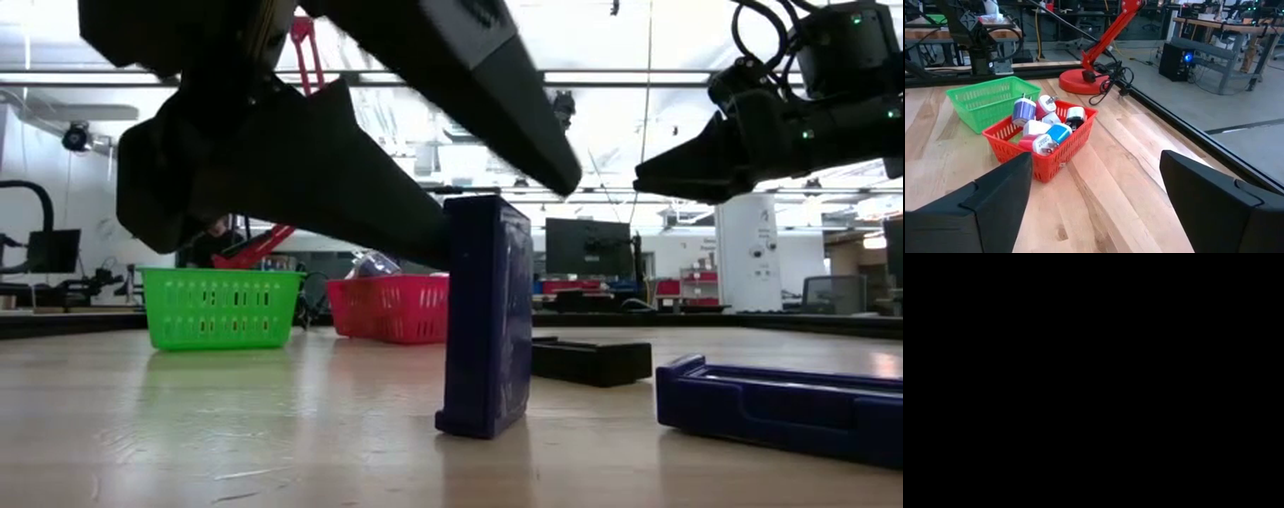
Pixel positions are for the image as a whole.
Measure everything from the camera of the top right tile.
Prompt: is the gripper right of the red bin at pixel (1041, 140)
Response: Yes.

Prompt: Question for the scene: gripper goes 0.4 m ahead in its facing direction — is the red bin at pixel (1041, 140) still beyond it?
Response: No.

